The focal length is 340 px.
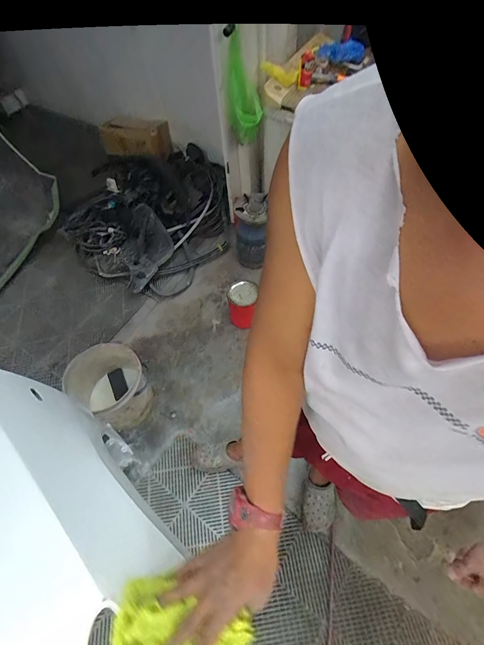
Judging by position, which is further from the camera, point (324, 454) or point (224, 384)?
point (224, 384)

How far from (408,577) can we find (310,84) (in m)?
1.982

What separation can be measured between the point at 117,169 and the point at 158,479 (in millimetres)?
2027

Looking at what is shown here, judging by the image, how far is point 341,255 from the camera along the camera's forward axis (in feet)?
0.875

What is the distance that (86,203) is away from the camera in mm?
2241

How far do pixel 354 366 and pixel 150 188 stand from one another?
216.6cm

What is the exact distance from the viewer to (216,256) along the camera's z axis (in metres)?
2.005

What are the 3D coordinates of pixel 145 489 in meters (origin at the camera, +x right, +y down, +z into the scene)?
(-0.386, 0.667, 1.343)

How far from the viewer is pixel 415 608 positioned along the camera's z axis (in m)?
1.131

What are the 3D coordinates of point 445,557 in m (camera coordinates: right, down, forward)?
(0.726, 0.838, 1.194)

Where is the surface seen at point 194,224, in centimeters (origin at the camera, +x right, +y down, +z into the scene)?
(-29.2, -60.6, 206.9)

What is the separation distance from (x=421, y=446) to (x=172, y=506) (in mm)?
1225

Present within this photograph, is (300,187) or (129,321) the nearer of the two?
(300,187)

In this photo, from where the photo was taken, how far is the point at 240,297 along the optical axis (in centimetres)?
161.5

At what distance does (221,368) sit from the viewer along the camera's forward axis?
1.619 m

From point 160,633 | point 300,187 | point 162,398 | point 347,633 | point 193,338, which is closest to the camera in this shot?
point 300,187

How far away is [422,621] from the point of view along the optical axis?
1113 mm

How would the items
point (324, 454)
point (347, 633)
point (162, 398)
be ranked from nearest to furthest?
point (324, 454) < point (347, 633) < point (162, 398)

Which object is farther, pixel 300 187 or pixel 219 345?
pixel 219 345

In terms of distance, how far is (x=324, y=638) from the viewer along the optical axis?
1.098 meters

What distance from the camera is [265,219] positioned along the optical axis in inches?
65.81

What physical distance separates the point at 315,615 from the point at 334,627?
6.7 centimetres

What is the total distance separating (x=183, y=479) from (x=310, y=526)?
513mm
